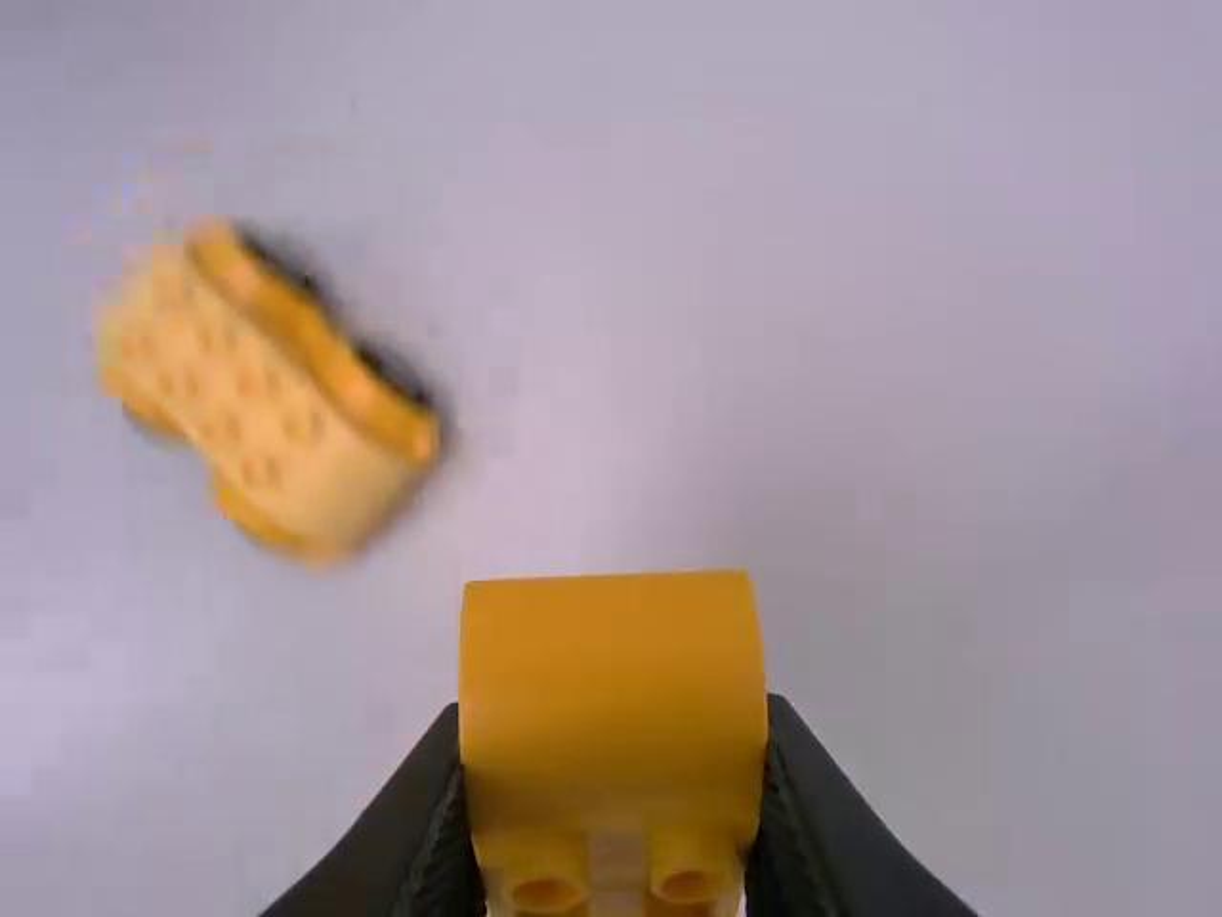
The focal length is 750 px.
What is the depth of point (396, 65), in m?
0.232
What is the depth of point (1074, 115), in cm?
21.0
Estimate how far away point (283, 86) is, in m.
0.236
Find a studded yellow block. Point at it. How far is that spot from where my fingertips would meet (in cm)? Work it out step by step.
Where the fingertips would meet: at (618, 742), depth ≈ 9.5 cm
Studded yellow block: at (222, 358), depth ≈ 19.4 cm
Forward = object depth − fingertip depth = 19.4 − 9.5 = 9.9 cm
Right of the fingertips ≈ -10.3 cm
Down from the fingertips ≈ -6.3 cm
Total distance = √(forward² + right² + down²) = √(9.9² + (-10.3)² + (-6.3)²) = 15.6 cm
